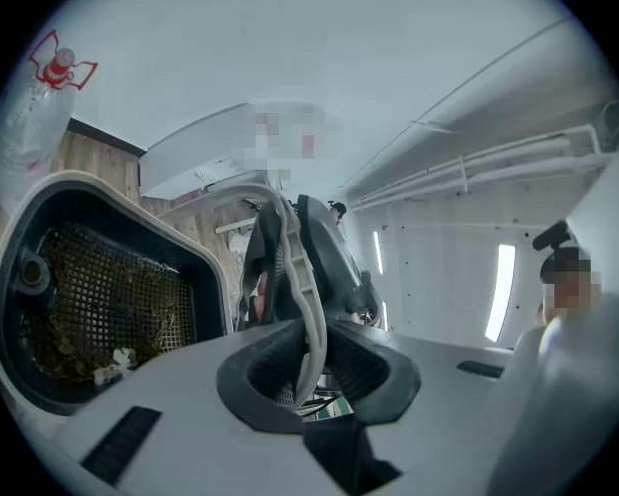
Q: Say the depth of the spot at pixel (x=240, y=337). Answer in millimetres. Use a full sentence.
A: Looking through the camera, the spot at pixel (x=240, y=337) is about 75 millimetres away.
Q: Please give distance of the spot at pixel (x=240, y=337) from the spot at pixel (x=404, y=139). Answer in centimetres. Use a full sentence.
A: A string stretched from the spot at pixel (x=240, y=337) to the spot at pixel (x=404, y=139) would measure 195.8 centimetres.
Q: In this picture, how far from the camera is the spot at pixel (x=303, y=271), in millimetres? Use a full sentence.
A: The spot at pixel (x=303, y=271) lies at roughly 105 millimetres from the camera.
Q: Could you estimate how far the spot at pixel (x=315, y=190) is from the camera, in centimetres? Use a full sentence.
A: The spot at pixel (x=315, y=190) lies at roughly 313.3 centimetres from the camera.
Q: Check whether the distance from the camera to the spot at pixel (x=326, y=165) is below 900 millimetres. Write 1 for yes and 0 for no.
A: 0
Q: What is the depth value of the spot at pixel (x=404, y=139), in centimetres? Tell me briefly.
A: The spot at pixel (x=404, y=139) sits 124.3 centimetres from the camera.
